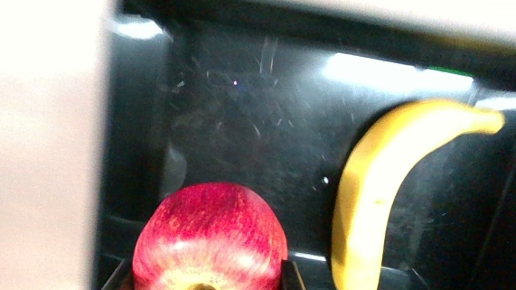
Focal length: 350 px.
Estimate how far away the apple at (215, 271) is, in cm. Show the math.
Actual span: about 5.9 cm
Edge pixels: (133, 271), (280, 271)
Span in the image = 280 - 133 = 147 px
Distance from the camera = focal length * actual span / span in the image = 350 * 5.9 / 147 = 14.0 cm
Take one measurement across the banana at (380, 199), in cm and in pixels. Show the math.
Actual span: about 15.4 cm
Edge pixels: (332, 264), (454, 102)
Span in the image = sqrt((454 - 332)^2 + (264 - 102)^2) = 203 px
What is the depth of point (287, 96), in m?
0.278
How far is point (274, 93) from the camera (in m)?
0.278
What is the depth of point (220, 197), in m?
0.153
